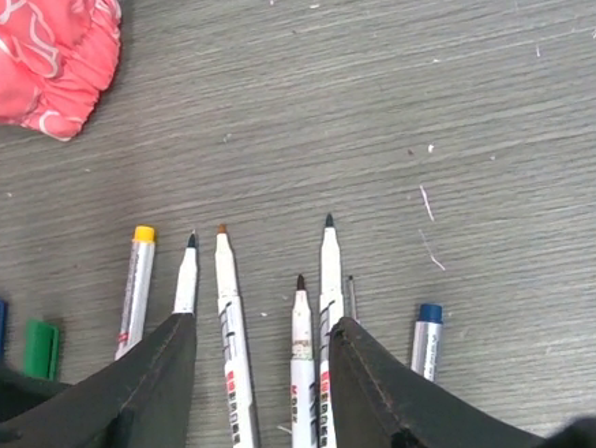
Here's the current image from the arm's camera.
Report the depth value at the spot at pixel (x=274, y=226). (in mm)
About 266 millimetres
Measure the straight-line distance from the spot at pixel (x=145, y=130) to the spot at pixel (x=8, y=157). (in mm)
About 76 millimetres
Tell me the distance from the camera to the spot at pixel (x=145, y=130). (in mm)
About 288 millimetres
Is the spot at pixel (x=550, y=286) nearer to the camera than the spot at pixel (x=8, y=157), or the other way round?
The spot at pixel (x=550, y=286)
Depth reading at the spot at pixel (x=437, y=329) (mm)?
About 236 millimetres
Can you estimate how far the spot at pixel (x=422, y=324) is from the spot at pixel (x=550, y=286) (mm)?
About 54 millimetres
